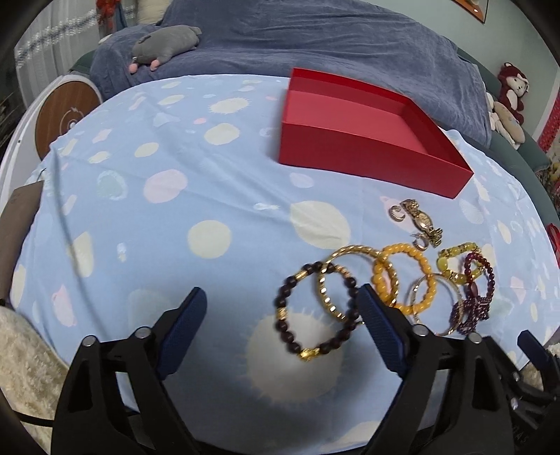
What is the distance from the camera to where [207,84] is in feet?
1.20

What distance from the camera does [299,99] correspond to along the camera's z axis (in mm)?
323

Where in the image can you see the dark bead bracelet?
[316, 309]

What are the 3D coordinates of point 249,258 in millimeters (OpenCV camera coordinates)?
(-22, 22, 151)

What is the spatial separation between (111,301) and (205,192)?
0.12 m

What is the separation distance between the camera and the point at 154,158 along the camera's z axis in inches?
8.19

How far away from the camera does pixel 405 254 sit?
16.4 cm

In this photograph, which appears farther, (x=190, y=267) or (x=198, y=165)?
(x=198, y=165)

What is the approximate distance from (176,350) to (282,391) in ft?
0.23

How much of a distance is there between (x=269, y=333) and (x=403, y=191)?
0.656 ft

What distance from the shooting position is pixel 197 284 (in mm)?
135

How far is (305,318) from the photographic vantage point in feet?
0.42

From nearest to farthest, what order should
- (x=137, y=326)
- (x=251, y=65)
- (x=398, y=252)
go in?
(x=137, y=326)
(x=398, y=252)
(x=251, y=65)

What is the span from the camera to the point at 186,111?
28.2 cm

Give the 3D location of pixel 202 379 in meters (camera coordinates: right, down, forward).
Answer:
(-0.047, 0.092, 0.099)

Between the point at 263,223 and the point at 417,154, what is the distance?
0.554 feet

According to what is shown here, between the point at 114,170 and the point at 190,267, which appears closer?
the point at 190,267

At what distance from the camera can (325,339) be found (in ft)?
0.40
